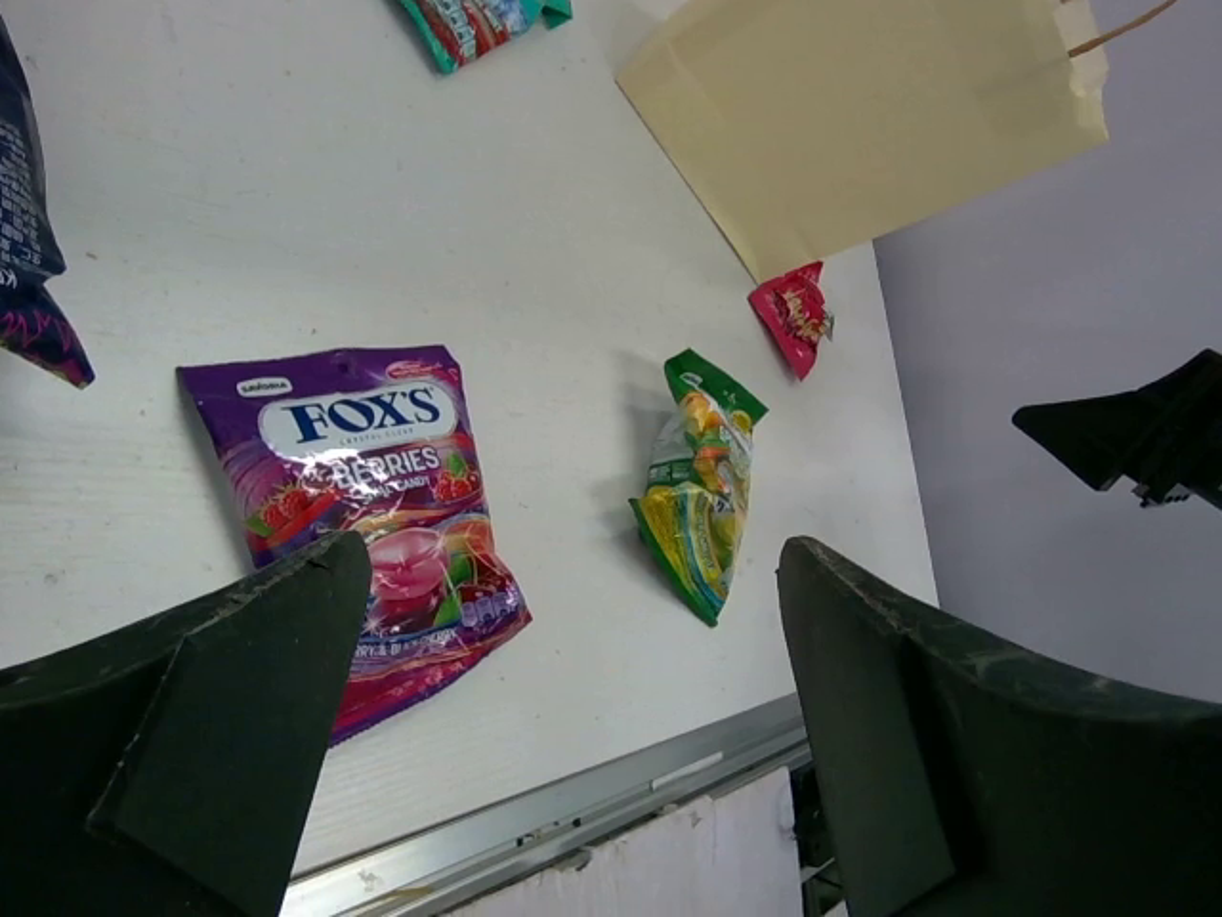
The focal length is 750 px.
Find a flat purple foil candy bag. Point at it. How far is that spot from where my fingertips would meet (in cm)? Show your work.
Where the fingertips would meet: at (569, 550), depth ≈ 14.9 cm
Flat purple foil candy bag: at (373, 507), depth ≈ 33.5 cm
Forward = object depth - fingertip depth = 33.5 - 14.9 = 18.6 cm
Right of the fingertips ≈ -9.5 cm
Down from the fingertips ≈ 0.2 cm
Total distance = √(forward² + right² + down²) = √(18.6² + (-9.5)² + 0.2²) = 20.9 cm
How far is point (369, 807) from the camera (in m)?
0.34
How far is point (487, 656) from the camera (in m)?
0.40
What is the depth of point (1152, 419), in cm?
45.1
